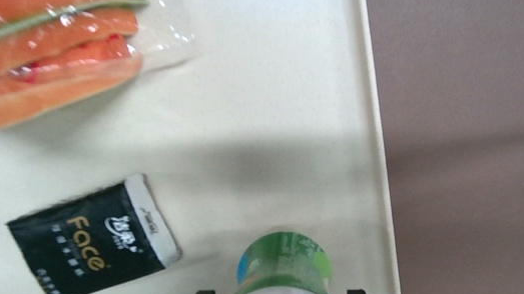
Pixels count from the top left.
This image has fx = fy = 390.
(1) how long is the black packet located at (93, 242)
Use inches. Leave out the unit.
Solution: 3.0
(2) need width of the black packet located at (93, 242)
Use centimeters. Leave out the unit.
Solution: 5.2
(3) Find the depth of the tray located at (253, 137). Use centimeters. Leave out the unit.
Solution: 22.1
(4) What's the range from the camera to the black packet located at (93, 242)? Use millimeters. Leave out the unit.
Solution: 211
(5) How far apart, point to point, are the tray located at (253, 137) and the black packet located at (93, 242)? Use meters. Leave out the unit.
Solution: 0.105
